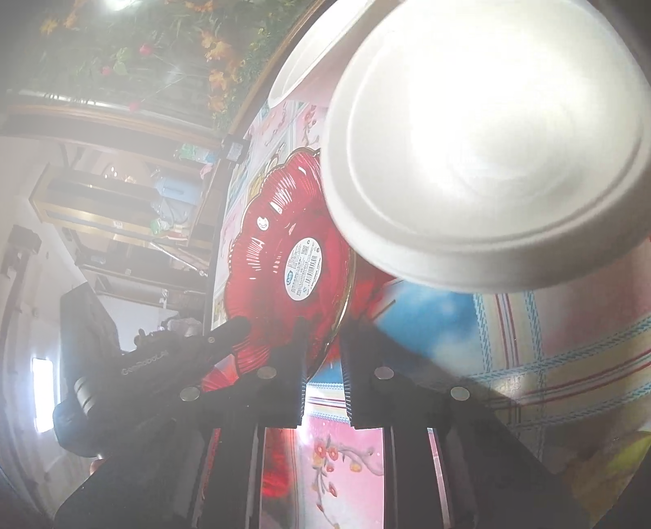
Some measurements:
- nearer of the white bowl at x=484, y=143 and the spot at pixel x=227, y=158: The white bowl at x=484, y=143.
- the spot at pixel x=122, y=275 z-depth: 2742 mm.
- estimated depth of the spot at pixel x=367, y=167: 85 mm.
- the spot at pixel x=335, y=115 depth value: 94 mm.
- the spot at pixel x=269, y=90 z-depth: 942 mm.
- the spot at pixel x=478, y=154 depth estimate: 77 mm.
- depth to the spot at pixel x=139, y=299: 3808 mm.
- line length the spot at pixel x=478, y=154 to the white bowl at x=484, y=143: 6 mm.
